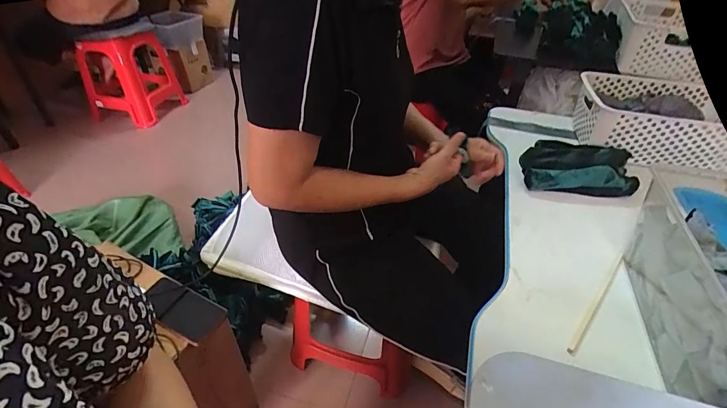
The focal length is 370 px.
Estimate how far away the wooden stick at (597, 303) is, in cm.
49.0
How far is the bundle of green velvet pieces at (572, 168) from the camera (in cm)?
68.5
